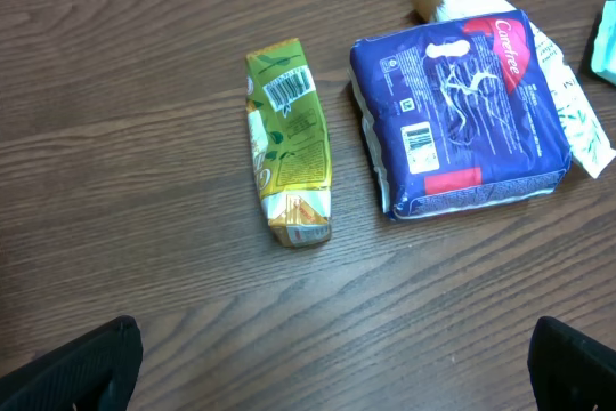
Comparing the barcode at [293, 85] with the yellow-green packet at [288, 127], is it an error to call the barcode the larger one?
yes
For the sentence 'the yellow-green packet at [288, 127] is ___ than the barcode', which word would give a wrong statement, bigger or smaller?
smaller
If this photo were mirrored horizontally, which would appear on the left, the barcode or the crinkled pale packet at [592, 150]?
the crinkled pale packet
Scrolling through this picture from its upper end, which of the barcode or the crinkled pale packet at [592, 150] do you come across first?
the barcode
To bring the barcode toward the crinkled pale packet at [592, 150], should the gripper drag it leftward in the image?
no
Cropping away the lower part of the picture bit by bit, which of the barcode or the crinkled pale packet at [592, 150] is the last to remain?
the barcode
